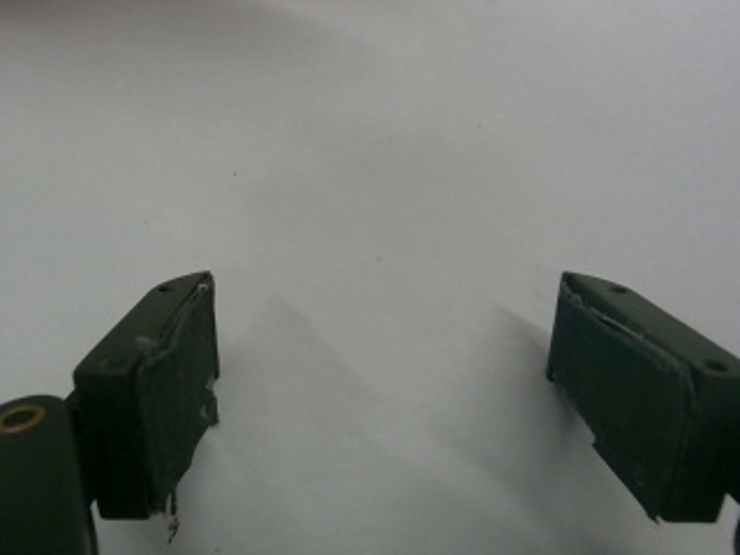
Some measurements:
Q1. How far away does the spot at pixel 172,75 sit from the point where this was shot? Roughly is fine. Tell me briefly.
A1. From where the picture was taken, the spot at pixel 172,75 is about 0.16 m away.

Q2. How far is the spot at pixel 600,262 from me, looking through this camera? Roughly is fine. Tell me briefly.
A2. The spot at pixel 600,262 is at a depth of 0.14 m.

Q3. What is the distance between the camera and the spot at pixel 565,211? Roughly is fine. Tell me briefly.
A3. The camera sees the spot at pixel 565,211 at a depth of 0.14 m.

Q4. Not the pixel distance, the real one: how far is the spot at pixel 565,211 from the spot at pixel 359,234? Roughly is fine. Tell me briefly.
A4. Straight-line distance, the spot at pixel 565,211 to the spot at pixel 359,234: 0.06 m.

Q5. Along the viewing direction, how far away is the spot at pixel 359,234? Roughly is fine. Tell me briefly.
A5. The range from the camera to the spot at pixel 359,234 is 0.14 m.

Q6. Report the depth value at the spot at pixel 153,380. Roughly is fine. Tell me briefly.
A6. Along the camera's viewing axis, the spot at pixel 153,380 is 0.07 m out.

